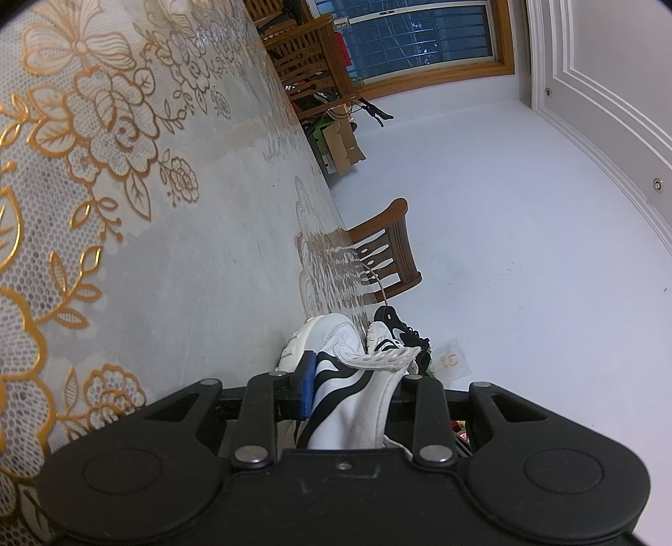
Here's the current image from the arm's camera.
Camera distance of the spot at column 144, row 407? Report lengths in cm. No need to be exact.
Roughly 8 centimetres from the viewpoint.

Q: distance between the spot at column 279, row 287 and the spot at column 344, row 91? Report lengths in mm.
My estimate is 1165 millimetres.

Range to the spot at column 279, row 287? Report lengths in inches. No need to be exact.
The spot at column 279, row 287 sits about 9 inches away.

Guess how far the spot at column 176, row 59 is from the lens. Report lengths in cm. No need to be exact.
14 centimetres, roughly.

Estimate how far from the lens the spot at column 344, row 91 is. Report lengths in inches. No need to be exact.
43 inches or so.

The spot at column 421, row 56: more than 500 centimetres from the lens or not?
no

